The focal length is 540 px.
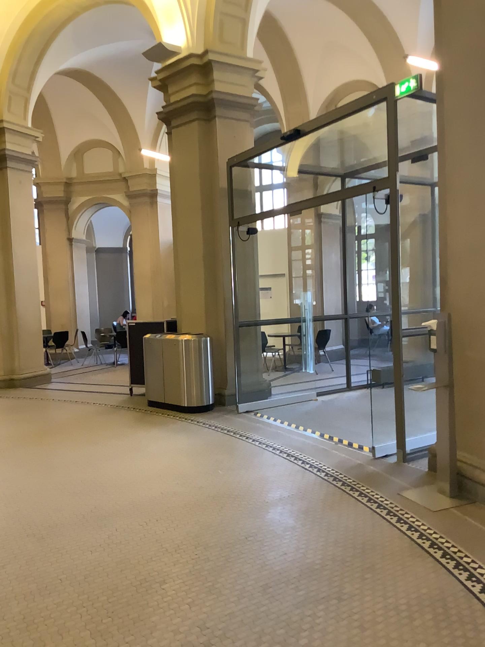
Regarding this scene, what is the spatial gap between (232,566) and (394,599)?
87 cm

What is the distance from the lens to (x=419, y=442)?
472 centimetres

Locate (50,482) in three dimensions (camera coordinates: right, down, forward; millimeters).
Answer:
(-1565, 1363, 4402)

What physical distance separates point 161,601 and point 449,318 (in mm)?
2659

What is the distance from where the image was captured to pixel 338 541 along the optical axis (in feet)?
10.6

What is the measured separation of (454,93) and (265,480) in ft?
10.7

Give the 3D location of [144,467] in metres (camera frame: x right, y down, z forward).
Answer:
(-0.85, 1.32, 4.70)

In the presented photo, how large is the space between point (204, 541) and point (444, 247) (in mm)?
2672

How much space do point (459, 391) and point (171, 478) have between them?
2.35 metres

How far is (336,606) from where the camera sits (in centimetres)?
258

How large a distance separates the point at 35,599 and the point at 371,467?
9.01 feet

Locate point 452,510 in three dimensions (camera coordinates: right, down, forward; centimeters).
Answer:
(142, 130, 361)

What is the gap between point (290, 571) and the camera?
9.53 ft

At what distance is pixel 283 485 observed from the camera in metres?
4.19

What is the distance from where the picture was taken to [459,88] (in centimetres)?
387

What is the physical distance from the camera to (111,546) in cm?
328

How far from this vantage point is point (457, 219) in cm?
394

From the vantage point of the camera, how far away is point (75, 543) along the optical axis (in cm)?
333
